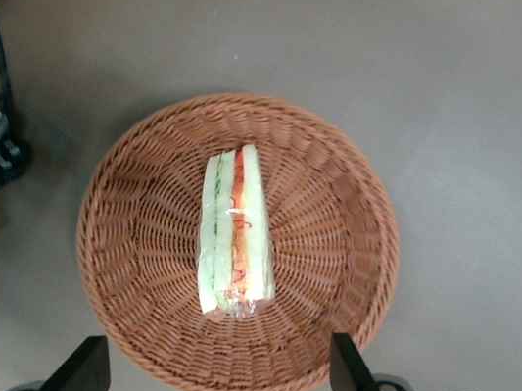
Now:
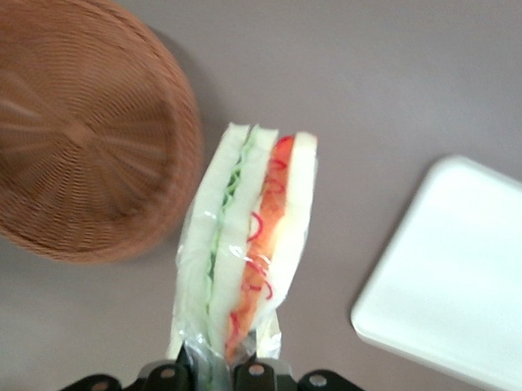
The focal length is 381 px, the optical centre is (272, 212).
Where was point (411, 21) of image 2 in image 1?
out of view
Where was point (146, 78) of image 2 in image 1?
[330, 200]
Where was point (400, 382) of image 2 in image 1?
out of view
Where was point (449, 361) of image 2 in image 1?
out of view
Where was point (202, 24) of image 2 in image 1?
[401, 151]
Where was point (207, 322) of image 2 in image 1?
moved
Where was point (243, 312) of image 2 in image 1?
moved
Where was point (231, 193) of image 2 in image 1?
moved
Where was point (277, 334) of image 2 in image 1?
moved
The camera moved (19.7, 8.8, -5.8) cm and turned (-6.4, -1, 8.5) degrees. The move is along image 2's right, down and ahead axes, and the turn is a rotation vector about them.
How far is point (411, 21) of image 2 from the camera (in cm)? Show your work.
Same point in image 1: out of view, so can't triangulate
Estimated depth ≈ 41.0 cm
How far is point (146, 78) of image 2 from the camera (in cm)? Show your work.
Same point in image 1: (330, 200)
Lens distortion: small
Without the rotation = (330, 200) rotated by (6.4, 1, -8.5) degrees = (332, 148)
Shift in x = 332 - 146 = 186 px
Pixels from centre = 332 - 272 = 60 px
Depth = (focal length * move right - pixels from centre * move ahead) / shift = (381 * 19.7 - 60 * (-5.8)) / 186 = (7505.7 - (-348)) / 186 = 7853.7 / 186 = 42.2 cm
